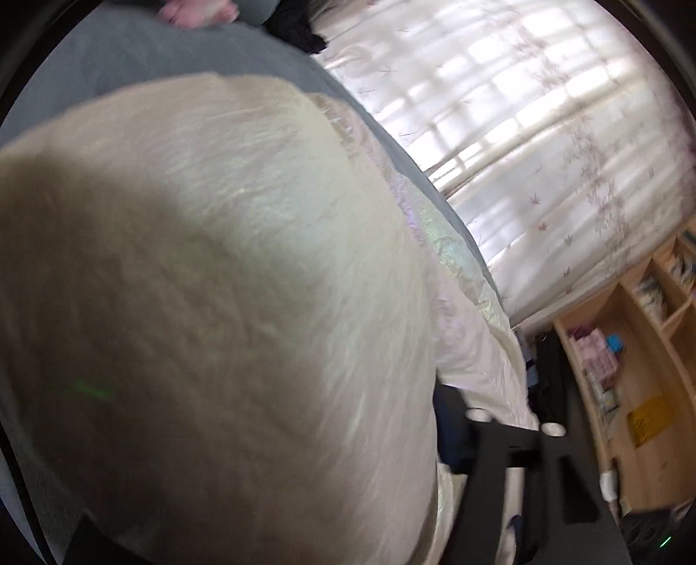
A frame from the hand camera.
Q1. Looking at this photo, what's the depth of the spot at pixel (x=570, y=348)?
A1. 0.870 m

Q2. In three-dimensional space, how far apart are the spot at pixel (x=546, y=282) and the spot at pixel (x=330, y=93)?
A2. 1.219 m

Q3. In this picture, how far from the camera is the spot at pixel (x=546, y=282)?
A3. 1.039 m

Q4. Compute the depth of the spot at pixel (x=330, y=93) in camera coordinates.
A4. 0.440 m

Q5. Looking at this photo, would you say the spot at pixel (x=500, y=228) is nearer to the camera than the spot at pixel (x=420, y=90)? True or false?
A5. false

